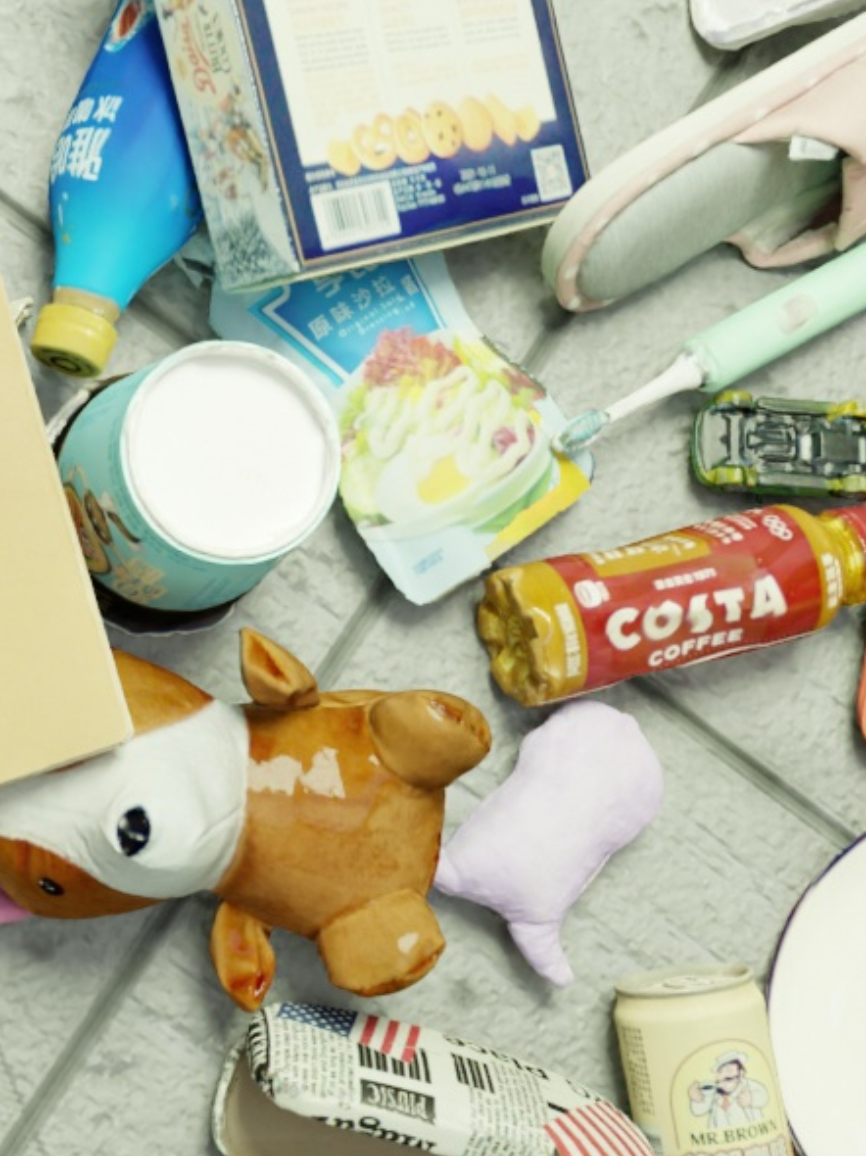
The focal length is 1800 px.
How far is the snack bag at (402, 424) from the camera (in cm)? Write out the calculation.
Edges: (211, 286), (434, 601)
True size ≈ 15.9 cm
Apparent size = √((434 − 211)² + (601 − 286)²) = 386 px
Distance from the camera = focal length × true size / apparent size = 1800 × 15.9 / 386 = 74.1 cm
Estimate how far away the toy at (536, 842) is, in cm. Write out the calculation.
Edges: (635, 719), (488, 909)
True size ≈ 9.6 cm
Apparent size = √((635 − 488)² + (909 − 719)²) = 240 px
Distance from the camera = focal length × true size / apparent size = 1800 × 9.6 / 240 = 72.0 cm
